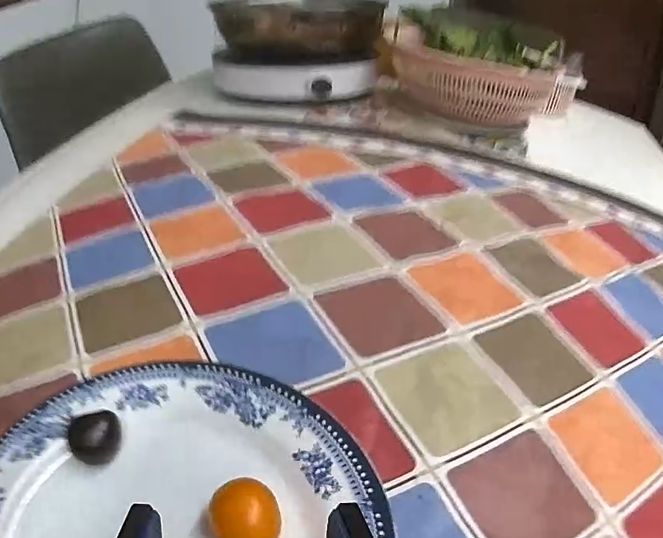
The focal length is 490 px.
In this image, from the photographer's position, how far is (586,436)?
0.822 feet

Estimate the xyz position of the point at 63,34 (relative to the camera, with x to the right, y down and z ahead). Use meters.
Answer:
(-0.441, -0.453, 0.719)

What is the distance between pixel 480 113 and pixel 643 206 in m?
0.23

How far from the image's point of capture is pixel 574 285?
0.37 meters

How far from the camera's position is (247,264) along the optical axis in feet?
1.17

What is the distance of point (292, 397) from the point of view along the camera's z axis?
0.24 m

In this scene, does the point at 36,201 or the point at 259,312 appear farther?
the point at 36,201

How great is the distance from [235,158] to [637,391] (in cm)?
42.6

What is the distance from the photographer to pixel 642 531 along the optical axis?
0.661 ft

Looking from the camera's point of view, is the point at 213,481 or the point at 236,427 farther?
the point at 236,427

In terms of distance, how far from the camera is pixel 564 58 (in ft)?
2.39

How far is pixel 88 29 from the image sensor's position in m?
0.76

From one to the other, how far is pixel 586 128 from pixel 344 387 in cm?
71.5

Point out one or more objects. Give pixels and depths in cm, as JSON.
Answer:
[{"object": "small orange fruit", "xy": [245, 518], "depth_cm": 17.4}, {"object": "dark round fruit", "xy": [95, 434], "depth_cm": 20.6}, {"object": "steel pot", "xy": [297, 48], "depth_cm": 61.8}]

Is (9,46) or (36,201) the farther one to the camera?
(9,46)

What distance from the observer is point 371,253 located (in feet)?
1.23

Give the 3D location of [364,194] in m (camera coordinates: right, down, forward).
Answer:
(0.031, -0.069, 0.450)

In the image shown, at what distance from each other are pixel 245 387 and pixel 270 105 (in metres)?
0.51
